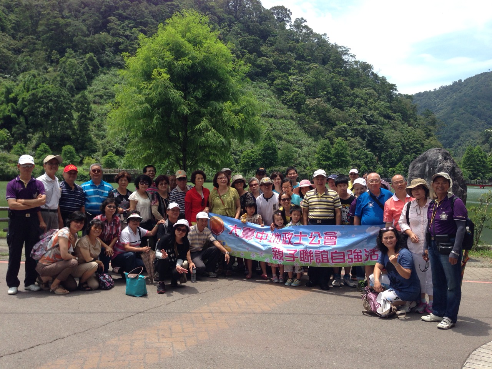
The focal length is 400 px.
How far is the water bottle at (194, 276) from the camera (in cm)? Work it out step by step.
Edge pixels: (193, 267), (193, 282)
Actual size ≈ 26.8 cm
Size in the image = 282 − 267 = 15 px
Depth = focal length × actual size / size in the image = 400 × 26.8 / 15 = 714.7 cm
